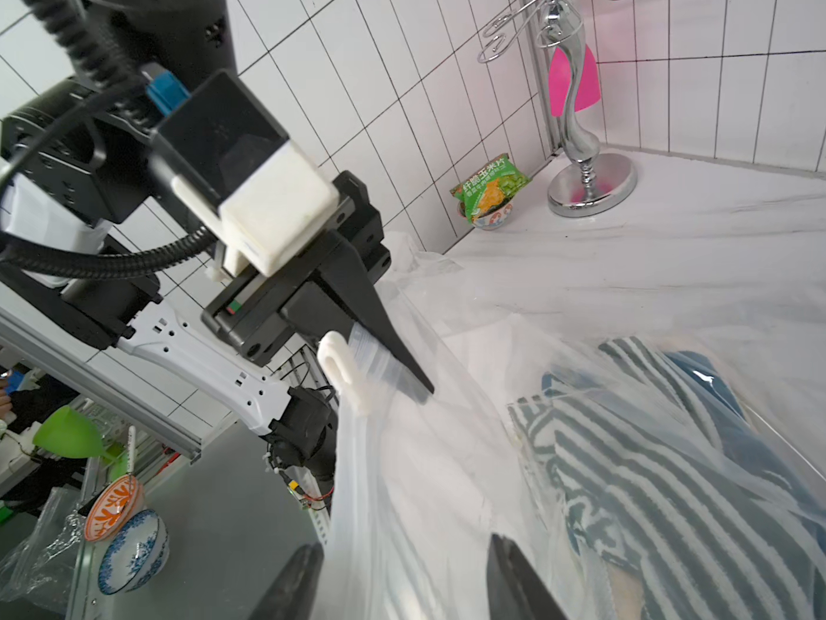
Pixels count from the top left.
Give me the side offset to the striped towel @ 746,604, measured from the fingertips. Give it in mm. Right by 224mm
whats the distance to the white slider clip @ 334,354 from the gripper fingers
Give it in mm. 87mm
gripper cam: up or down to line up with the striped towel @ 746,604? Down
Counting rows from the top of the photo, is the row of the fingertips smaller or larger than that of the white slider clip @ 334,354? Larger
